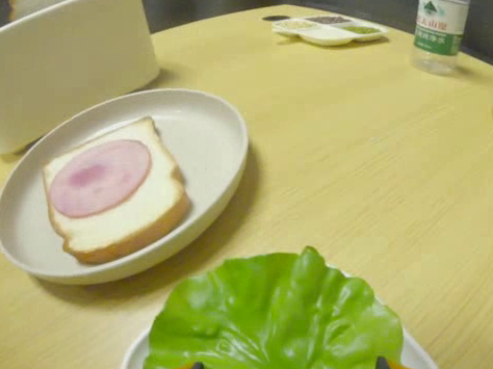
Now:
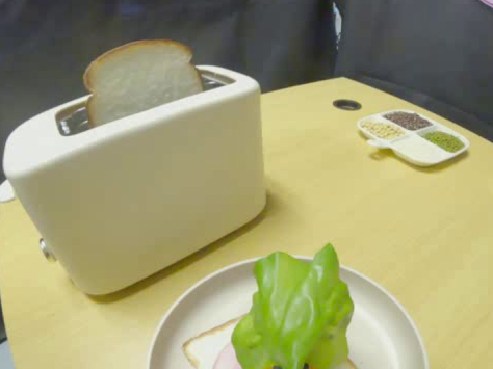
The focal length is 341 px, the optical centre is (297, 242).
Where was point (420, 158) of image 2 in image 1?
[325, 38]
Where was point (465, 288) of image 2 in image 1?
[341, 123]
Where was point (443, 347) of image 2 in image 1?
[299, 168]
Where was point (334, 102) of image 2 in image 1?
[265, 17]
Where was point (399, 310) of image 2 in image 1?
[233, 119]
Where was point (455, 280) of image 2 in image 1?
[330, 117]
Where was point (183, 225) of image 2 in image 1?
[75, 92]
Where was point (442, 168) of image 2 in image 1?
[353, 47]
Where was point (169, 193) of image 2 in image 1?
[61, 64]
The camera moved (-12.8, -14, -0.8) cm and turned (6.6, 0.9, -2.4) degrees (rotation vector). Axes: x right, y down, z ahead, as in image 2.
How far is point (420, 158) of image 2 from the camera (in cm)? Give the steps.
Match in image 1: (325, 38)
Lens distortion: too large to triangulate
Depth ≈ 44.3 cm
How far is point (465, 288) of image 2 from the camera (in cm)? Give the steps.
Match in image 1: (341, 123)
Lens distortion: too large to triangulate
Depth ≈ 30.9 cm
